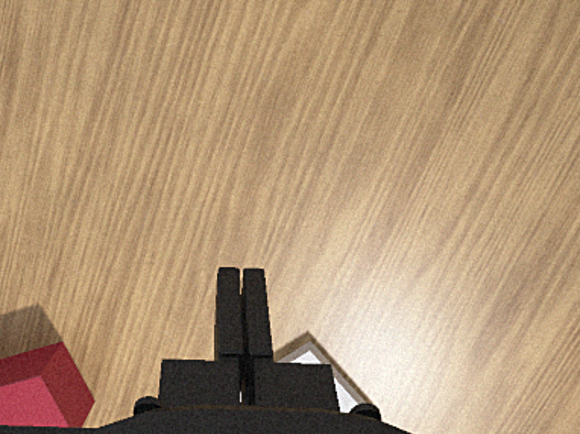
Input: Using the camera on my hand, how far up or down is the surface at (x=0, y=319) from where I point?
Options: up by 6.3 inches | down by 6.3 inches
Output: down by 6.3 inches
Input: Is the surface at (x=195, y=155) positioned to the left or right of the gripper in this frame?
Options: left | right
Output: left
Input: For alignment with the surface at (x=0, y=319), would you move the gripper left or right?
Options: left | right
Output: left
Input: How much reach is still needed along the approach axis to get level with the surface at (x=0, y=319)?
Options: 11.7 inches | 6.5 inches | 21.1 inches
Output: 6.5 inches
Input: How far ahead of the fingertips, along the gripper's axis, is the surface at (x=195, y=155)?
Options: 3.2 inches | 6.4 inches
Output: 6.4 inches
